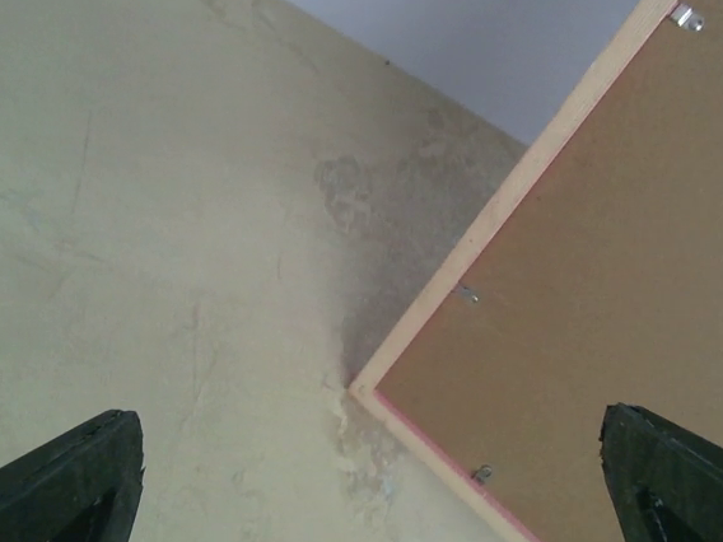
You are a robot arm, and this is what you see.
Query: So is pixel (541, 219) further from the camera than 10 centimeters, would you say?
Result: Yes
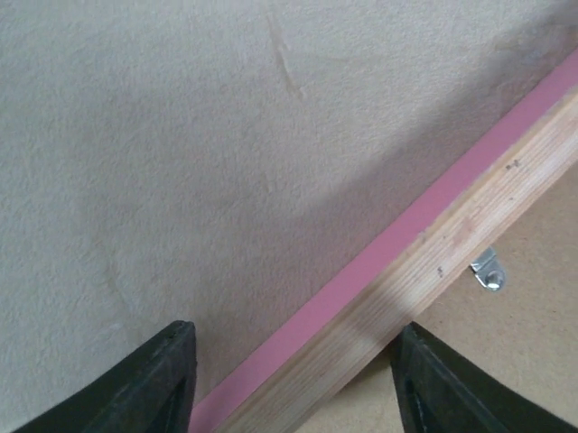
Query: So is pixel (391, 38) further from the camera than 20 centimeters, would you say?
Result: No
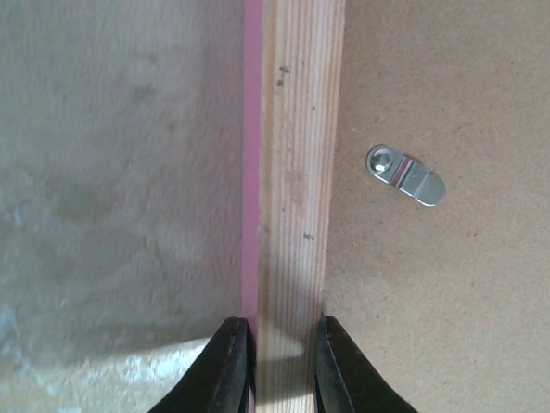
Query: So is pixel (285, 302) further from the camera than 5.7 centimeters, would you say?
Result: Yes
